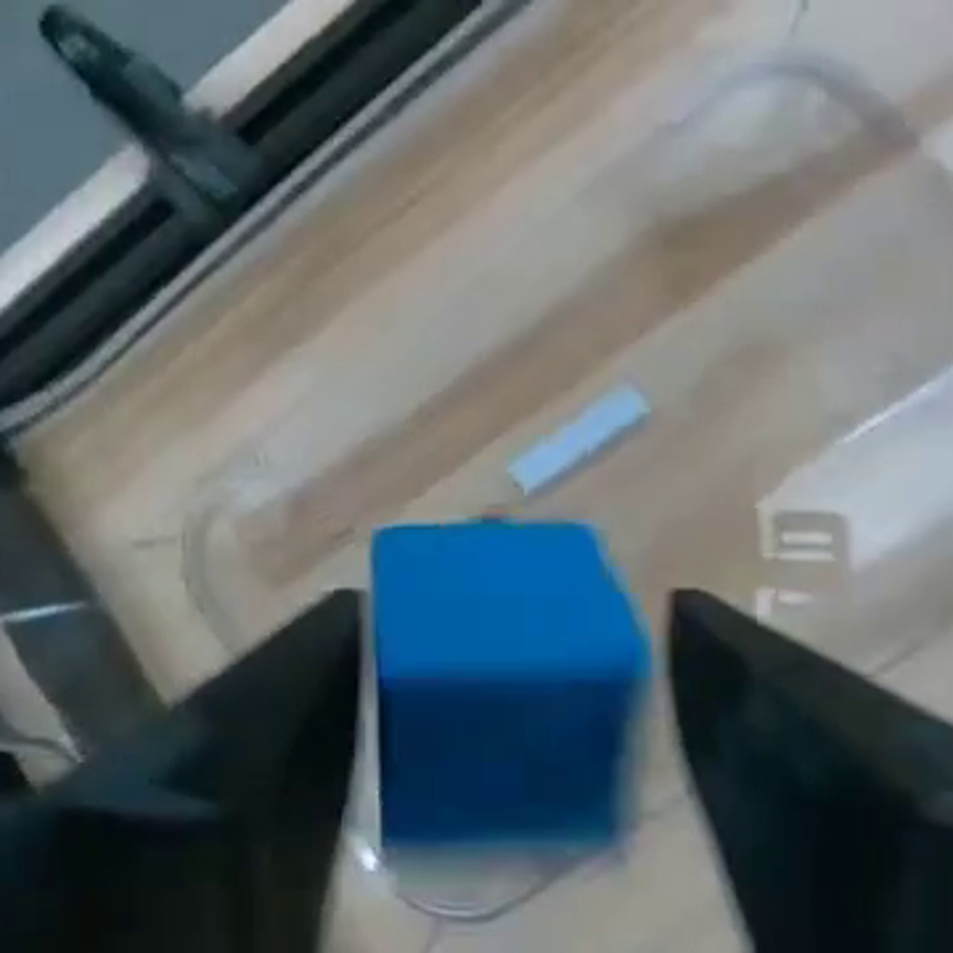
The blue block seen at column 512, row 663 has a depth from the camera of 0.095 m.
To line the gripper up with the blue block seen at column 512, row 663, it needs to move 0.003 m left.
